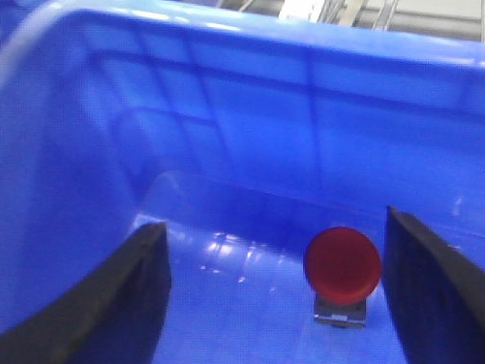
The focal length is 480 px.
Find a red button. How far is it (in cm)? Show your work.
Location: (341, 261)
Edge pixels: (313, 289), (370, 242)
Size in the image = √((370 - 313)² + (289 - 242)²) = 74 px
Actual size ≈ 3.7 cm
Depth = focal length × actual size / size in the image = 480 × 3.7 / 74 = 24.0 cm
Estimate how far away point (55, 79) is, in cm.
25.4
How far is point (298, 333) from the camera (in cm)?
29.8
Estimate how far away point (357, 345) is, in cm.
29.1
